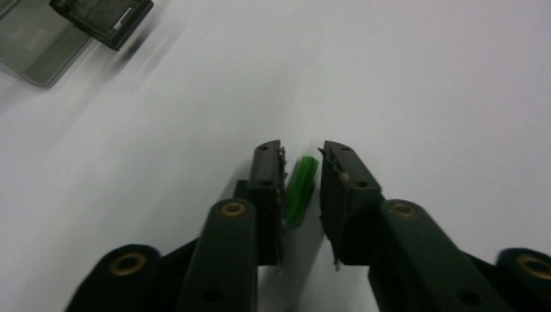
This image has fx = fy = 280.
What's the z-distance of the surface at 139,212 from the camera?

Roughly 10.6cm.

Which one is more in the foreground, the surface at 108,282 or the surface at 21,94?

The surface at 108,282.

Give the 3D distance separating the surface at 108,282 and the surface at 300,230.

Roughly 6.8cm.

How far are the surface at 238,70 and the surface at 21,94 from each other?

Roughly 9.3cm.

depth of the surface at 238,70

Roughly 12.9cm.

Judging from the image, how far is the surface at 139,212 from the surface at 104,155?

Roughly 2.9cm.

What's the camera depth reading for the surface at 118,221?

Roughly 10.4cm.

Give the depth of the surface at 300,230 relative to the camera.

Roughly 10.6cm.

